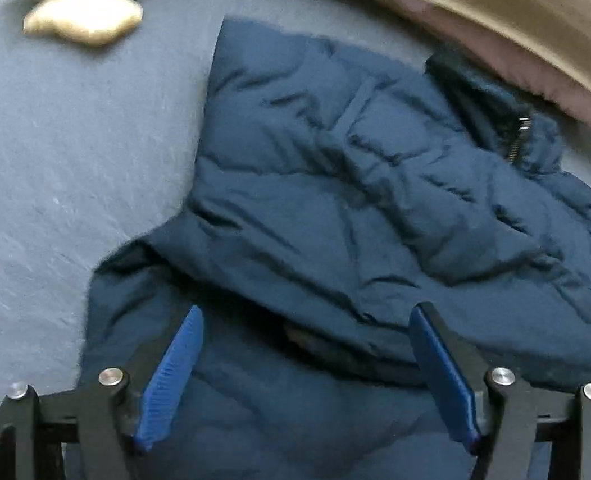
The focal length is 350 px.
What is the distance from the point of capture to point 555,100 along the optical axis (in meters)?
0.426

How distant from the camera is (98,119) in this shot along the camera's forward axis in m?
0.184

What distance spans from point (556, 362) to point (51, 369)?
0.838 feet

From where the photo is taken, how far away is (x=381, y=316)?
5.53 inches

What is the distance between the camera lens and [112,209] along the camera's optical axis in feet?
0.536

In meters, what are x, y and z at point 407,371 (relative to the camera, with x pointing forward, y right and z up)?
(0.145, 0.050, -0.061)

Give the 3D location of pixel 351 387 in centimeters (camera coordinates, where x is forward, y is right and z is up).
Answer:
(15.0, 2.6, -6.9)

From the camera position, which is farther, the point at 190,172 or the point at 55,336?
the point at 190,172

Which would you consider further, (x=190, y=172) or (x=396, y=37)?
(x=396, y=37)

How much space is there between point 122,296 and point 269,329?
0.067 m

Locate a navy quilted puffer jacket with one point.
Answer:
(360, 180)

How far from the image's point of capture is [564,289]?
0.560 feet

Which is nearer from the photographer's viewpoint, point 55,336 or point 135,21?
point 55,336

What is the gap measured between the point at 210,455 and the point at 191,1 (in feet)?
1.187

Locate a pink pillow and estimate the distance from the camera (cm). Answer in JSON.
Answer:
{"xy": [530, 56], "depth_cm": 36.6}

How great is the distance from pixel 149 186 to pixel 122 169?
2.1 cm

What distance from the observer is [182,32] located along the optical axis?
24.2 centimetres

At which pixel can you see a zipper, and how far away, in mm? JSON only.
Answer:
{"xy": [519, 140], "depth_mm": 240}

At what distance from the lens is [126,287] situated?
13.9cm

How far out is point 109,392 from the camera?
0.065 metres
